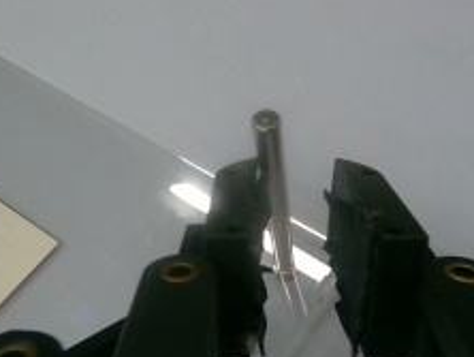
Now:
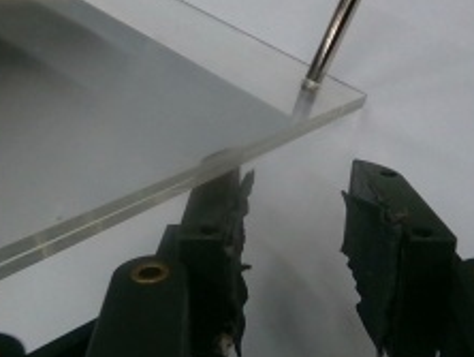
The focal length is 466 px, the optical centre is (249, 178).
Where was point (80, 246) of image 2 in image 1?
out of view
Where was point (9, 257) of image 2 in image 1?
out of view
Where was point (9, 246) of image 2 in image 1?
out of view
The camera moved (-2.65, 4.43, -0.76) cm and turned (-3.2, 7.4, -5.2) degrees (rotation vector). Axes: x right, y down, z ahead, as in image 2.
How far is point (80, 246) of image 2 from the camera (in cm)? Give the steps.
Same point in image 1: out of view, so can't triangulate
Depth ≈ 11.0 cm
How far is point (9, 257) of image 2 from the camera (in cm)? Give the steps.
Same point in image 1: out of view, so can't triangulate
Depth ≈ 10.5 cm
